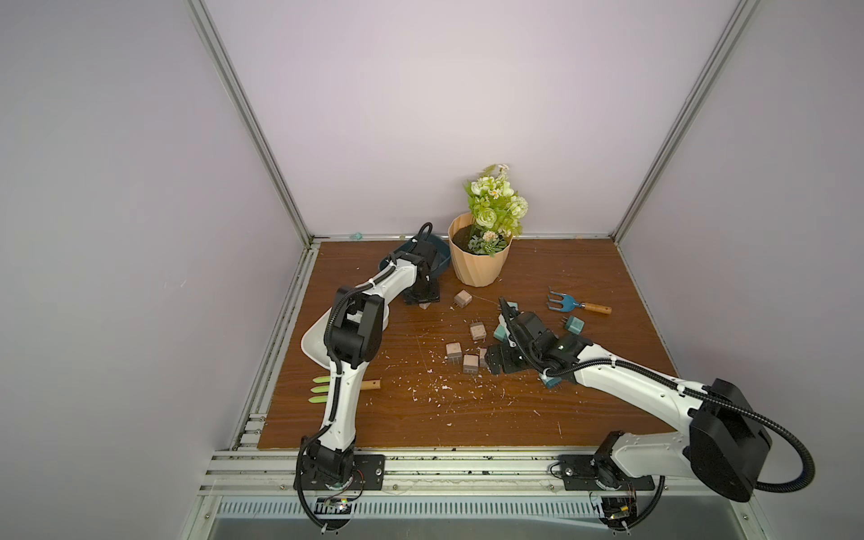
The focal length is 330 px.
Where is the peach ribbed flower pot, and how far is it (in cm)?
(475, 269), 99.1 cm
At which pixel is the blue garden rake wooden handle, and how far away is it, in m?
(569, 303), 1.047 m
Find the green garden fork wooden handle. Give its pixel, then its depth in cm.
(366, 385), 86.5 cm
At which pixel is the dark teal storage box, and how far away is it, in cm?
(440, 245), 113.8 cm
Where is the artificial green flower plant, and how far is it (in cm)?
(498, 211), 91.9 cm
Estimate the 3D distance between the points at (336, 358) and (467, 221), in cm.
61.2
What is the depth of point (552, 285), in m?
1.076
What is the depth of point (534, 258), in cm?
120.2
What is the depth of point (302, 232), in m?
1.223
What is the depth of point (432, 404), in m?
0.848
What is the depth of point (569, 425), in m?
0.815
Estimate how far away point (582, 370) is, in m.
0.552
